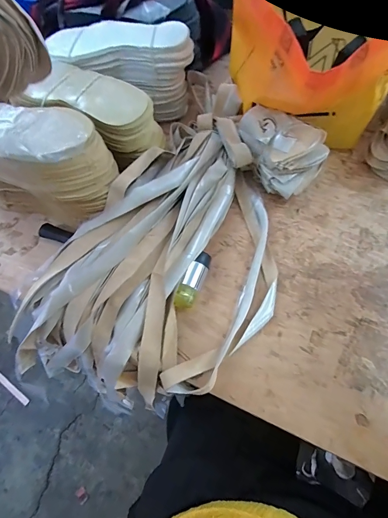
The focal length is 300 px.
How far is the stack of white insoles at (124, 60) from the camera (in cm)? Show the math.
Edges: (48, 51), (194, 51)
Real size ~ 27.0 cm
Size in the image = 194 - 48 = 146 px
Distance = focal length * real size / size in the image = 300 * 27.0 / 146 = 55.5 cm
